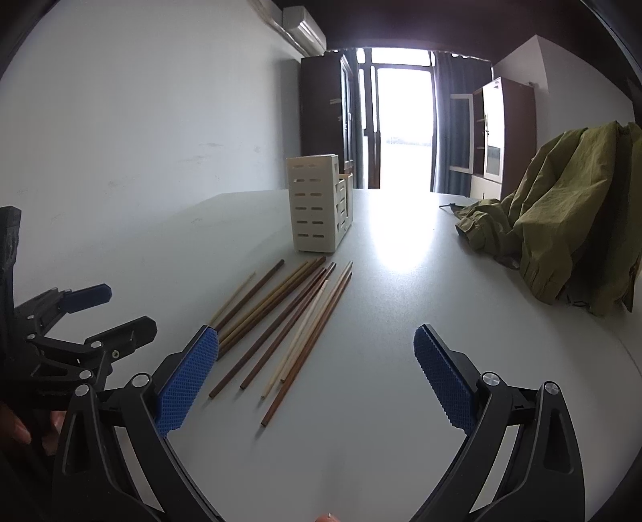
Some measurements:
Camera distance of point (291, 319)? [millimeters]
270 mm.
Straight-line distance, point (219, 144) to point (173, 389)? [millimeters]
Just about 1382 mm.
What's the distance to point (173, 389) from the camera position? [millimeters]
The camera is 65 mm from point (173, 389).
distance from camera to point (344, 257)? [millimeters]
Roughly 417 mm.
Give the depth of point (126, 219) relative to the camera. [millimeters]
694 mm from the camera.
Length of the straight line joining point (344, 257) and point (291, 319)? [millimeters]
That's roughly 180 mm.
